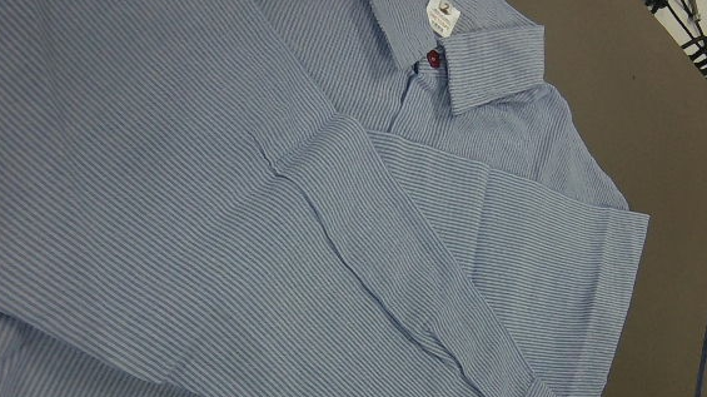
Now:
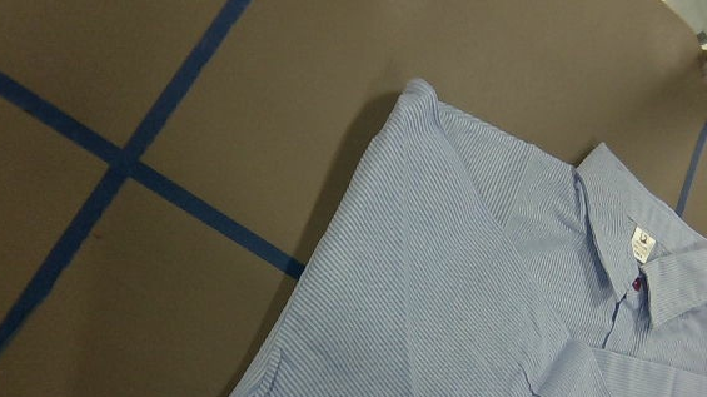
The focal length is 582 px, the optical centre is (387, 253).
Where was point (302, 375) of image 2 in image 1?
out of view
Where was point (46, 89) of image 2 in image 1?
out of view
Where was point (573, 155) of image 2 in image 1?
out of view
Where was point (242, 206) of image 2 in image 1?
out of view
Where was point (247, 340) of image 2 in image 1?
out of view
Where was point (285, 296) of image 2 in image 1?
out of view
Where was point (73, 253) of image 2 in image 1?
out of view
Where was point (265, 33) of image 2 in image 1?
out of view
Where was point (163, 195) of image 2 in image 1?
out of view
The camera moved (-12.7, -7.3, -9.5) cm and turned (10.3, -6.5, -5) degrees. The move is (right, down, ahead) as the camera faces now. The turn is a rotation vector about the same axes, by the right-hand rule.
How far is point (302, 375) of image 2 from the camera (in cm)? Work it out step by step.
Match in image 1: out of view, so can't triangulate
Depth ≈ 33.1 cm
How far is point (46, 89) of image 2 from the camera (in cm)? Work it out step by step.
Match in image 1: out of view, so can't triangulate
Depth ≈ 28.3 cm
